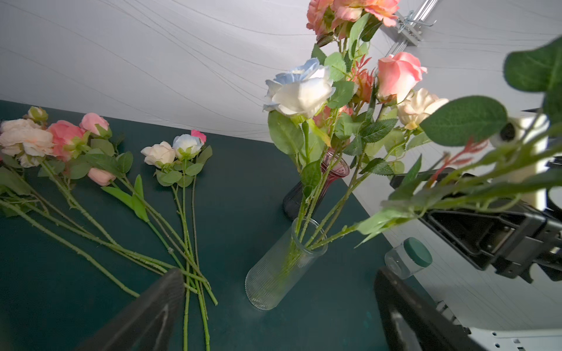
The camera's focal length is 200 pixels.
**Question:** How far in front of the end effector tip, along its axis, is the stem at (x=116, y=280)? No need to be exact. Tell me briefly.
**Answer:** The stem at (x=116, y=280): 15 centimeters.

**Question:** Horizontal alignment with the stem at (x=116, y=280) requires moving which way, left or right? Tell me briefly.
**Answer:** Left, as far as I can tell.

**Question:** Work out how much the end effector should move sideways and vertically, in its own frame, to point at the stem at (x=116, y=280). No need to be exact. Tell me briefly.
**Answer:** Move 27 centimeters left and 21 centimeters down.

